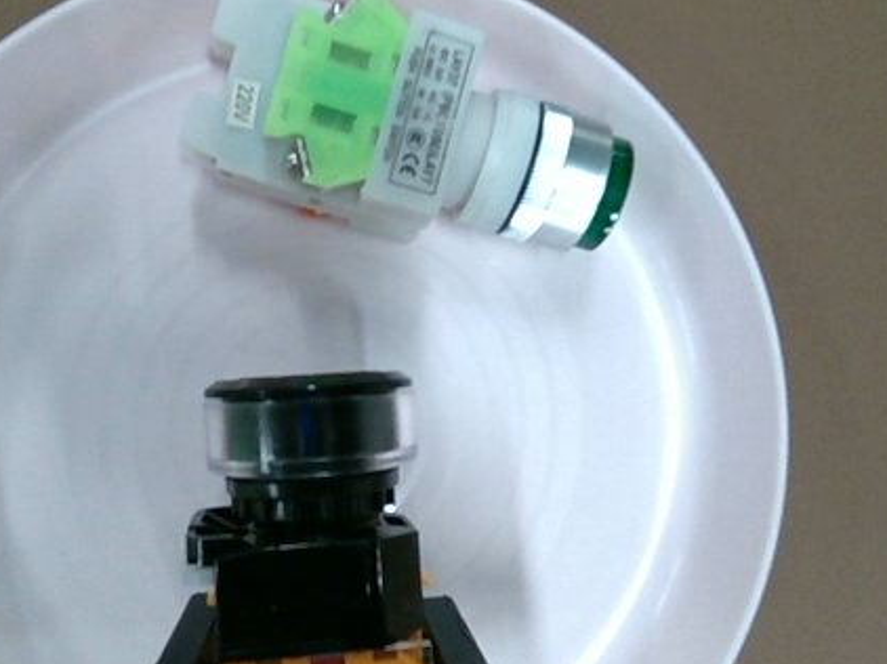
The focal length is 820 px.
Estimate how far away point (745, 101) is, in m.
0.179
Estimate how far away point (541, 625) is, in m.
0.163
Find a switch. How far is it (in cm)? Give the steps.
Position in the image: (314, 547)
Edges: (215, 604), (420, 578)
Apparent size = √((420 - 215)² + (604 - 578)²) = 207 px
True size ≈ 3.2 cm
Distance = focal length × true size / apparent size = 820 × 3.2 / 207 = 12.7 cm
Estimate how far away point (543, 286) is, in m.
0.166
